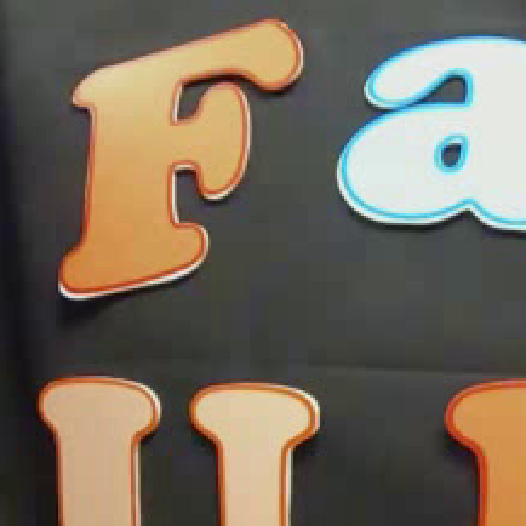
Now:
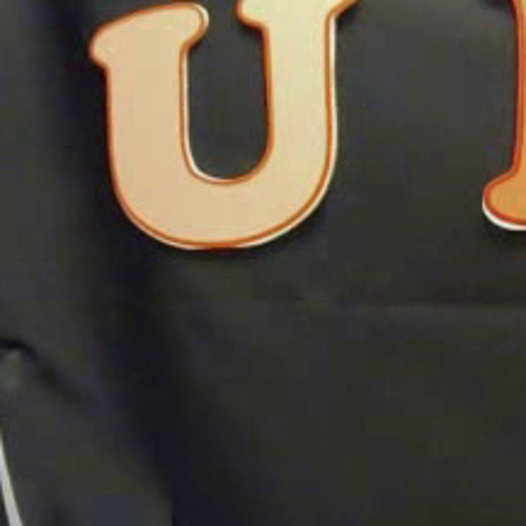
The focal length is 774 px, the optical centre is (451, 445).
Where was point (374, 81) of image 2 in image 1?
[331, 515]
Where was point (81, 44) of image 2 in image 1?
[30, 385]
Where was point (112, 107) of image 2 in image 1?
[62, 482]
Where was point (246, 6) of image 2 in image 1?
[200, 409]
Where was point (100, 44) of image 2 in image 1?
[49, 402]
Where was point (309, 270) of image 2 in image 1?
out of view
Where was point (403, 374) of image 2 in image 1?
out of view
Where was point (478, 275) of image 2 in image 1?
out of view
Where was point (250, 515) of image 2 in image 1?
out of view
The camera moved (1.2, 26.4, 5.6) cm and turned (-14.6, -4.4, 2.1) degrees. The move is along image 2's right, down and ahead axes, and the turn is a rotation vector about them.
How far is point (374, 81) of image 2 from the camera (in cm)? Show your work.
In image 1: (331, 515)
Lens distortion: too large to triangulate
Estimated depth ≈ 60.2 cm
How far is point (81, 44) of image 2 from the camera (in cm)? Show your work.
In image 1: (30, 385)
Lens distortion: too large to triangulate
Estimated depth ≈ 70.1 cm
